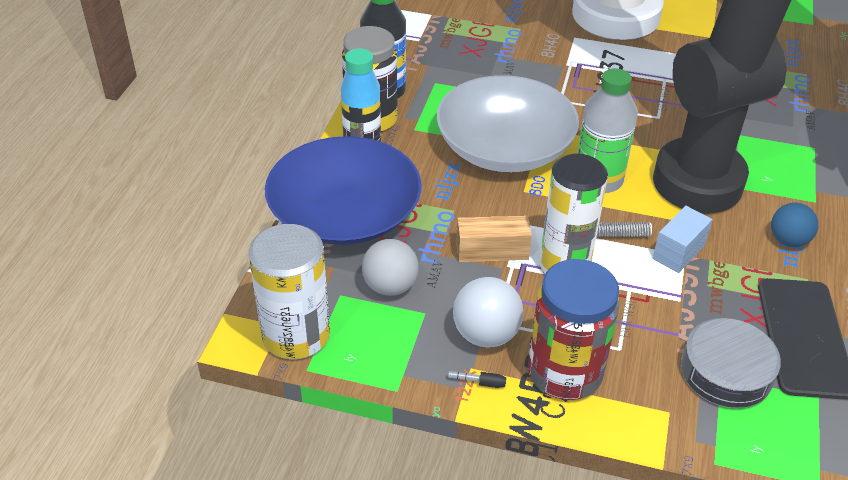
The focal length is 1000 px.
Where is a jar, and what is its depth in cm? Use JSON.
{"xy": [573, 329], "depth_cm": 84.1}
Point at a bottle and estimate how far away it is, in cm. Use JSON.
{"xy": [610, 126], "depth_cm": 105.2}
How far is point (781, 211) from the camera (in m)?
1.043
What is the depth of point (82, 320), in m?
2.101
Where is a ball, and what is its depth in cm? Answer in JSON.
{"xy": [390, 267], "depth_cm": 96.5}
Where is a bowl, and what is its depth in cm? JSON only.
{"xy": [507, 122], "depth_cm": 120.1}
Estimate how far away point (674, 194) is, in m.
1.092
